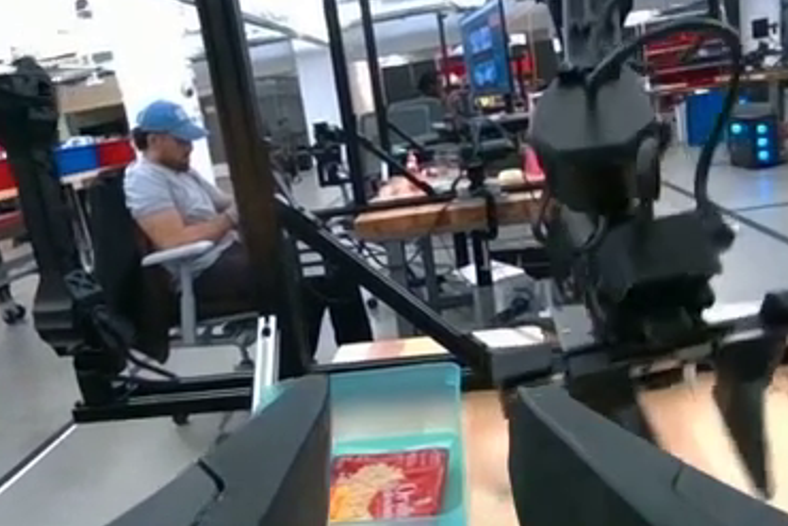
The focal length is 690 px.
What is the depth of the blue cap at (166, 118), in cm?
253.4
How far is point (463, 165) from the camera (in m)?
2.06
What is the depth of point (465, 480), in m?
0.57
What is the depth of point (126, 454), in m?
2.72
